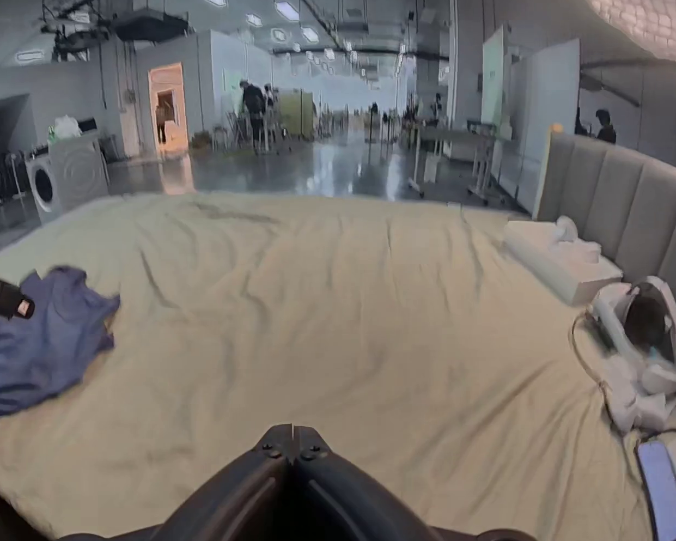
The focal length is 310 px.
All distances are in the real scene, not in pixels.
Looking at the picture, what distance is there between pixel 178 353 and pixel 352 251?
426 mm

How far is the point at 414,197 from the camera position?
3049 millimetres

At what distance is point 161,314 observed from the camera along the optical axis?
436mm

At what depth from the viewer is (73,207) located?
6.456 ft

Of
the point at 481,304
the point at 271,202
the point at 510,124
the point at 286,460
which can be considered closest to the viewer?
the point at 286,460

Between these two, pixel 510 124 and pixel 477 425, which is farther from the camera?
pixel 510 124

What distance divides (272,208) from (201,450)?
2.527ft

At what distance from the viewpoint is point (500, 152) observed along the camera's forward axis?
3.792 m

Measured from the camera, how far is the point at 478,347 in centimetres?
42.8

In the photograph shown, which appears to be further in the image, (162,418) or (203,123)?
(203,123)

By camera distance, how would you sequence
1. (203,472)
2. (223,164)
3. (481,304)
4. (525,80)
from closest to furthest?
(203,472), (481,304), (525,80), (223,164)

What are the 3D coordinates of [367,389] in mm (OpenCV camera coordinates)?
(38, 139, 350)

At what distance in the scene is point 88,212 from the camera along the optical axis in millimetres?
978

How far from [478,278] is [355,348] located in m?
0.346

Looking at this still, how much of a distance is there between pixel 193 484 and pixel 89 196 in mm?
2951

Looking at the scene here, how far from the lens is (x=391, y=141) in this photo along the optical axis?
6.434 m

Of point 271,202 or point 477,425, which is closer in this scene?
point 477,425

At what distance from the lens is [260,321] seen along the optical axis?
1.464ft

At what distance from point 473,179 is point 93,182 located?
4.645 metres

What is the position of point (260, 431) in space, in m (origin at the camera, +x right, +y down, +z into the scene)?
(-0.076, 0.166, 0.284)

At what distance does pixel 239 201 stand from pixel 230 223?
0.738ft

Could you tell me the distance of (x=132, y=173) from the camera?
4.486m

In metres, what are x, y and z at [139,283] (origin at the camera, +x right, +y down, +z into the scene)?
(-0.379, 0.019, 0.514)
